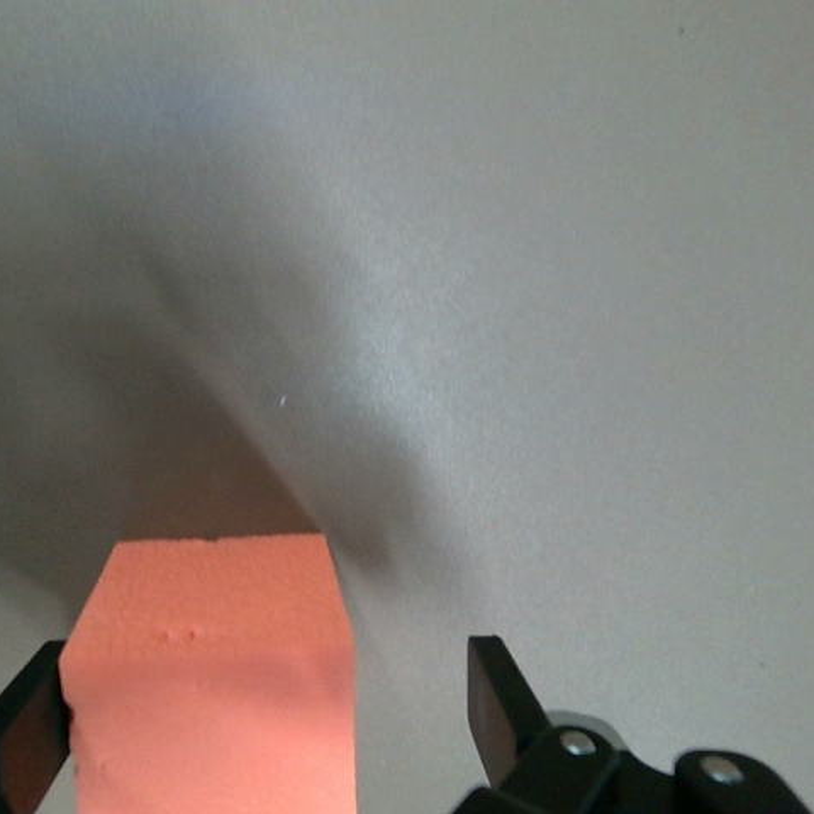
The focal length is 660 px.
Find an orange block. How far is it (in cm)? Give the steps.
Pixel: (214, 670)
Edge pixels: (61, 677), (355, 673)
Apparent span = sqrt((355 - 61)^2 + (677 - 673)^2) = 294 px
True span ≈ 5.6 cm
Depth = focal length * true span / apparent span = 660 * 5.6 / 294 = 12.6 cm
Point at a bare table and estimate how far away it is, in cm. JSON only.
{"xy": [536, 255], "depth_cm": 17.8}
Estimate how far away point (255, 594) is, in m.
0.149
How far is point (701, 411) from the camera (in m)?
0.190
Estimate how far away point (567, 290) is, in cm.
18.0
